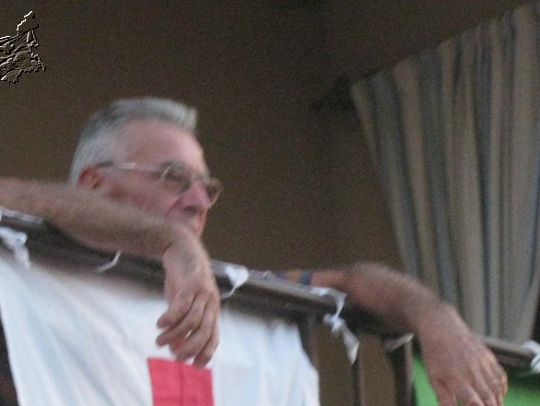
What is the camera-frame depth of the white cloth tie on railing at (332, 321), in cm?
828.1
